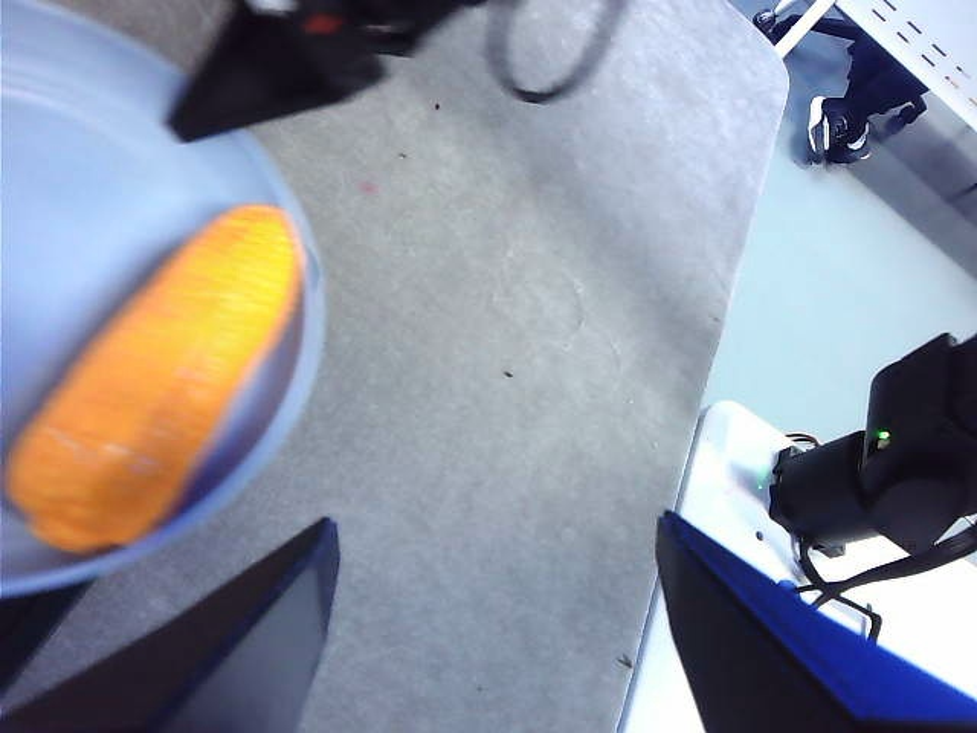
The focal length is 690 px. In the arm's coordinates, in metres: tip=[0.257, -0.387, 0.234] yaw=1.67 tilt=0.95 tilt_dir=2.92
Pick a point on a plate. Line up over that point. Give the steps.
Plate: at (92, 184)
Going straight down, the gripper lands at: (306, 671)
Offset right in the picture ≈ -0.122 m
Offset up in the picture ≈ 0.183 m
Picture right, in the arm's axes = (cos(yaw), sin(yaw)) = (cos(1.67), sin(1.67)) = (-0.099, 0.995)
Picture up, in the arm's axes = (-sin(yaw), cos(yaw)) = (-0.995, -0.099)
Move = offset right × picture right + offset up × picture up = -0.122 × (-0.099, 0.995) + 0.183 × (-0.995, -0.099) = (-0.170, -0.140) m
Goal = tip + move = (0.257, -0.387) + (-0.170, -0.140) = (0.087, -0.527) m
Distance to move = √((-0.170)² + (-0.140)²) = 0.220 m
Lined up before moving (within 0.02 m)? 0.220 ≥ 0.02, so no
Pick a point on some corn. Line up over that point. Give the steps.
Corn: at (153, 405)
Going straight down, the gripper lands at: (306, 671)
Offset right in the picture ≈ -0.075 m
Offset up in the picture ≈ 0.078 m
Picture right, in the arm's axes = (cos(yaw), sin(yaw)) = (cos(1.67), sin(1.67)) = (-0.099, 0.995)
Picture up, in the arm's axes = (-sin(yaw), cos(yaw)) = (-0.995, -0.099)
Move = offset right × picture right + offset up × picture up = -0.075 × (-0.099, 0.995) + 0.078 × (-0.995, -0.099) = (-0.070, -0.082) m
Goal = tip + move = (0.257, -0.387) + (-0.070, -0.082) = (0.187, -0.469) m
Distance to move = √((-0.070)² + (-0.082)²) = 0.108 m
Lined up before moving (within 0.02 m)? 0.108 ≥ 0.02, so no
